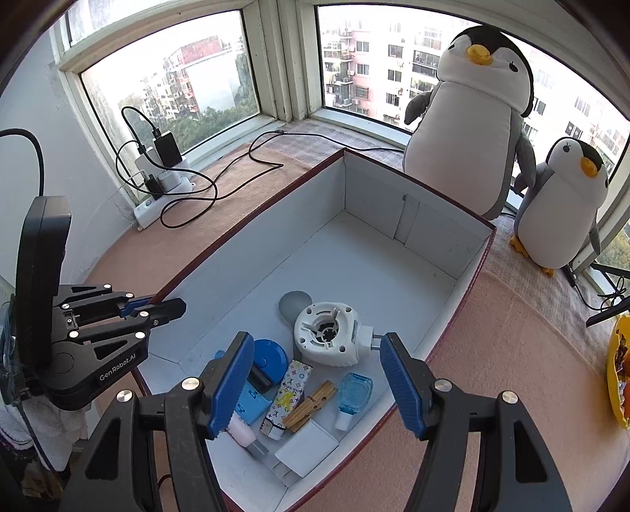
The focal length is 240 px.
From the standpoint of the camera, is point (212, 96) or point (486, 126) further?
point (212, 96)

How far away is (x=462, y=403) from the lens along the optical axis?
0.201 feet

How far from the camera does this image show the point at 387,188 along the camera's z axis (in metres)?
0.255

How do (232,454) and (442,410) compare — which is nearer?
(442,410)

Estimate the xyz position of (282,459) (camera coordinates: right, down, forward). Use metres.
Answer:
(-0.029, 0.162, 0.165)

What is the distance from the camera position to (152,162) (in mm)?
331

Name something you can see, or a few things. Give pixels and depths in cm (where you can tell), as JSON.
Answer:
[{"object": "patterned tube", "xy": [285, 398], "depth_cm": 20.6}, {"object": "clear blue bottle", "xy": [352, 392]}, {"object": "wooden clothespin", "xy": [310, 405], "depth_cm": 20.0}]

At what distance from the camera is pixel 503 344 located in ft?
0.729

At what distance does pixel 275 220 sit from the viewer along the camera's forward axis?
0.240 meters

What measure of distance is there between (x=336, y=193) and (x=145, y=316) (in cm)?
25.4

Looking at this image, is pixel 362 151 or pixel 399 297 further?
pixel 362 151

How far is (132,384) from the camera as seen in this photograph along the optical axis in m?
0.225

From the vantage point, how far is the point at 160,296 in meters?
0.175

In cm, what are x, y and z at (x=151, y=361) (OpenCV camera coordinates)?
(-15.7, 8.4, 18.3)

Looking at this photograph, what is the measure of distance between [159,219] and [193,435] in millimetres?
435

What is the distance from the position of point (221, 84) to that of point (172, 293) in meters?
0.499

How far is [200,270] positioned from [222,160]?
361mm

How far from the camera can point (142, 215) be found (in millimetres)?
350
